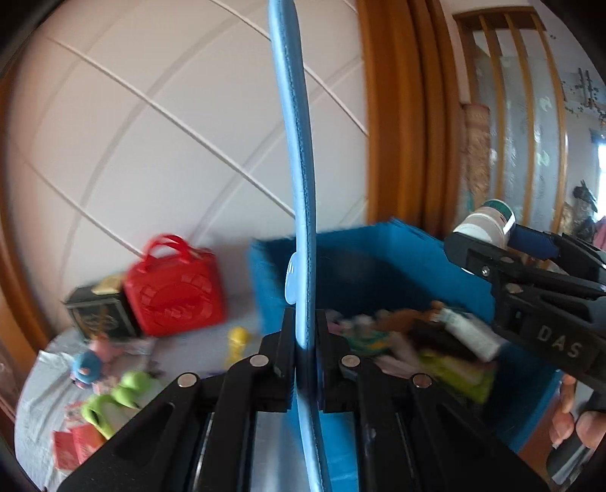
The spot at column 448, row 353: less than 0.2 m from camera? no
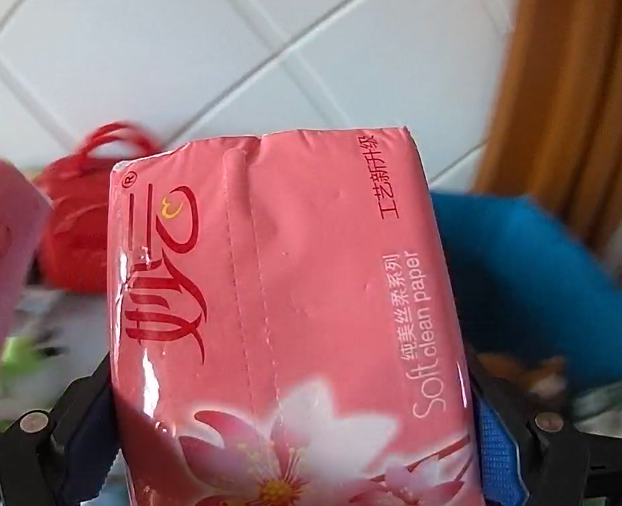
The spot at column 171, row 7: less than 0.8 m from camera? yes
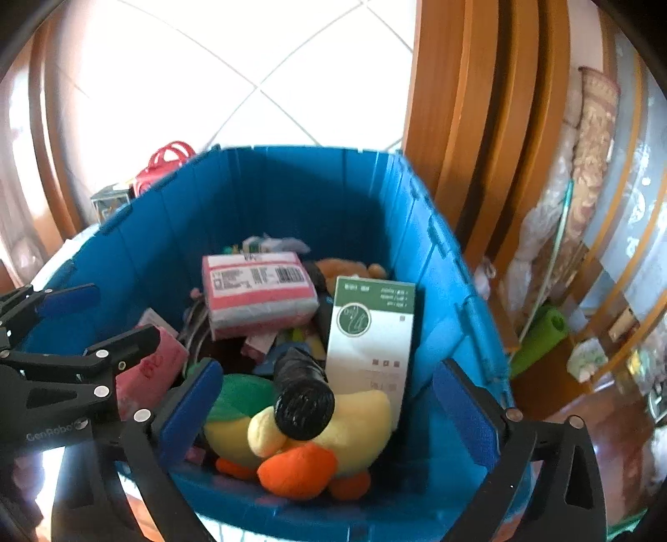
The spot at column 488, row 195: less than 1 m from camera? yes
